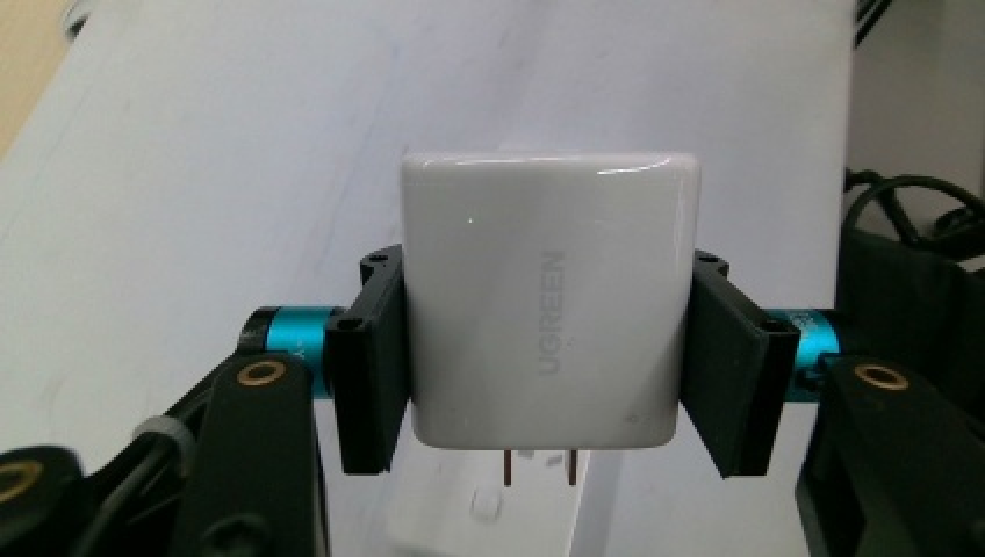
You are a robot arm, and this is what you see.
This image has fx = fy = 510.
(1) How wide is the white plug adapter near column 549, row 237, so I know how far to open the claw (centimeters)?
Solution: 4.7 cm
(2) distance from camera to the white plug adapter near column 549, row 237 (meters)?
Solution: 0.082 m
